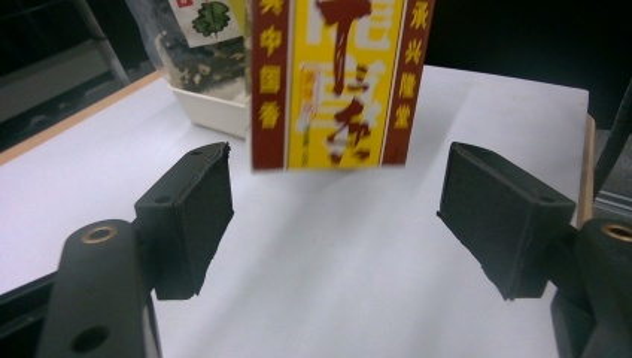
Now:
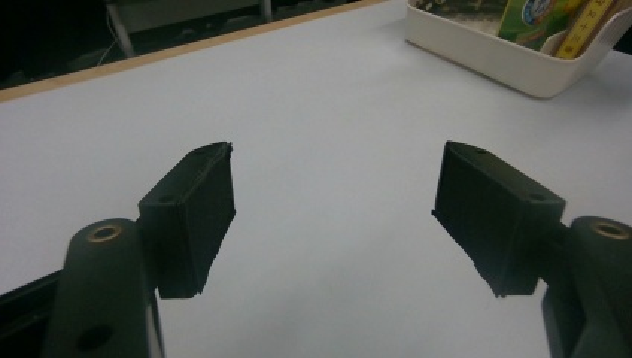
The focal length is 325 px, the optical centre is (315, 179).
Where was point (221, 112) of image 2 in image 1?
out of view
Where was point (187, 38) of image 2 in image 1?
[39, 126]
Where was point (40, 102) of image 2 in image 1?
out of view
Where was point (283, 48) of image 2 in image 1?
[17, 189]
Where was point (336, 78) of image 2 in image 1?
[80, 225]
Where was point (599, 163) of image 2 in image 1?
[422, 264]
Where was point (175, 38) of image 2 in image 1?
[24, 130]
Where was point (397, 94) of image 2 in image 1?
hidden
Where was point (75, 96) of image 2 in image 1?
out of view
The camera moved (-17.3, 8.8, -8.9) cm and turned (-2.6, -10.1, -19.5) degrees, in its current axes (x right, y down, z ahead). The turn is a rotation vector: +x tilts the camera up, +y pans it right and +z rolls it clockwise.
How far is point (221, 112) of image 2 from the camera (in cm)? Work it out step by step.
Same point in image 1: out of view, so can't triangulate
Depth by eye ≈ 33.4 cm
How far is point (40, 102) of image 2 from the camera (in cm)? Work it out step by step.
Same point in image 1: out of view, so can't triangulate
Depth by eye ≈ 34.0 cm
